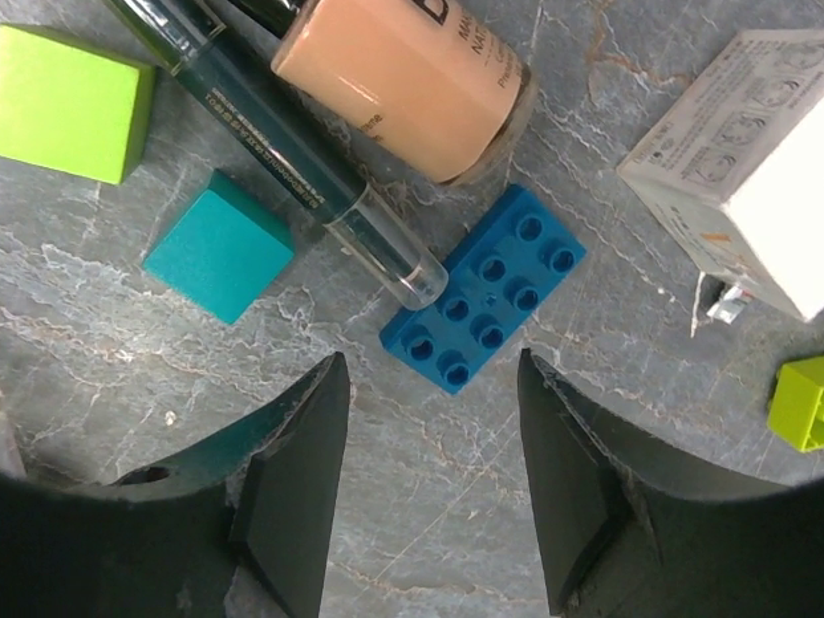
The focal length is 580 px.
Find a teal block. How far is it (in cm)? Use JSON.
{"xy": [220, 256], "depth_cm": 13.3}
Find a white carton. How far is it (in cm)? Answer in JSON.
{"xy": [783, 173], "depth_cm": 14.1}
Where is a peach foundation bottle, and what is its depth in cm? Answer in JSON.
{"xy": [389, 53], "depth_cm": 11.7}
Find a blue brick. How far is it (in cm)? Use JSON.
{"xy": [522, 252], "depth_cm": 17.4}
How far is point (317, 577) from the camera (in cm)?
11.1
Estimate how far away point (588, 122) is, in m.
0.17
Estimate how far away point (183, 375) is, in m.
0.17
